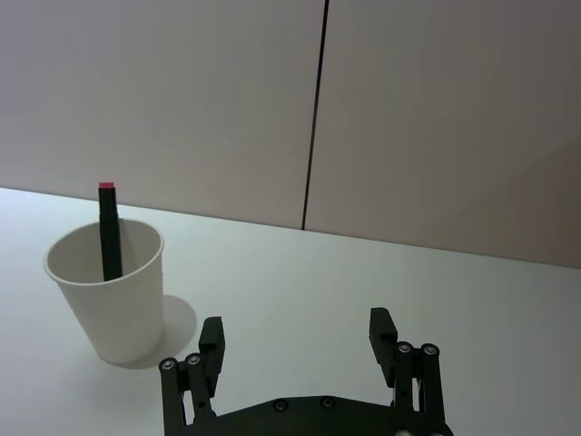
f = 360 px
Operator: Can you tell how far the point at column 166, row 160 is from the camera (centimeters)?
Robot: 50.3 cm
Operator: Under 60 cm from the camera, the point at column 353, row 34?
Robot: yes
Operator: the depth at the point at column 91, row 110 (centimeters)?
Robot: 47.8 cm
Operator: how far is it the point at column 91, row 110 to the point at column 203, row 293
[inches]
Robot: 11.6 in
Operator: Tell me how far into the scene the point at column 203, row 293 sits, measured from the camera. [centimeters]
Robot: 41.5 cm
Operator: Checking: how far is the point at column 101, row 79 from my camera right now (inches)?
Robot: 17.8 in
